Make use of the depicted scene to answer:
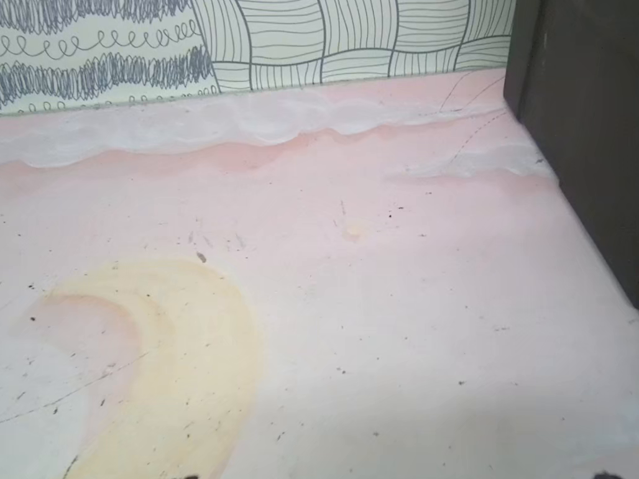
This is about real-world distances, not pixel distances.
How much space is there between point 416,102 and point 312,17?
0.114 m

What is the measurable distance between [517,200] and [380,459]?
0.179 m

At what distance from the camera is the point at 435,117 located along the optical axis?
0.342 m

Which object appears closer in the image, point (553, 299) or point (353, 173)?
point (553, 299)

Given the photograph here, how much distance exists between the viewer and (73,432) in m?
0.201

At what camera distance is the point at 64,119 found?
40.6cm

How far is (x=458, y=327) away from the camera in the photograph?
203 millimetres

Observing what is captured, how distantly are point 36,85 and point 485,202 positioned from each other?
39.9 cm

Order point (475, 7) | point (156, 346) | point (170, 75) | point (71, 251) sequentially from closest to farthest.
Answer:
point (156, 346), point (71, 251), point (475, 7), point (170, 75)

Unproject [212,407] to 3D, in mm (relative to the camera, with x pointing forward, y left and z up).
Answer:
(197, 46, -72)

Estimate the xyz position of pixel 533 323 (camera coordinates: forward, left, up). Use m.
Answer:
(0.197, -0.109, -0.040)

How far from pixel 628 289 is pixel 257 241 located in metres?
0.213

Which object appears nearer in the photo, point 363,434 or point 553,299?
point 363,434

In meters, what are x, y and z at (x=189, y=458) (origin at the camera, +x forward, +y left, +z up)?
(0.183, 0.053, -0.086)

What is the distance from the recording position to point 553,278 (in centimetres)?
21.4

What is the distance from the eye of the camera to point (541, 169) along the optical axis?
10.96 inches

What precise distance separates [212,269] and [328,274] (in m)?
0.069

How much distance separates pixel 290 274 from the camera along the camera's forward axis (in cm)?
24.6

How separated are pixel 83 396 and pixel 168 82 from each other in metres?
0.286

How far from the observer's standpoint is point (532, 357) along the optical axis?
0.184 meters

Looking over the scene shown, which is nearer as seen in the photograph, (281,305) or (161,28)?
(281,305)

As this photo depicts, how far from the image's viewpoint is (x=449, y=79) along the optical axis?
38.6 centimetres

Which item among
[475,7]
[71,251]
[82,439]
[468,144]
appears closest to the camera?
[82,439]
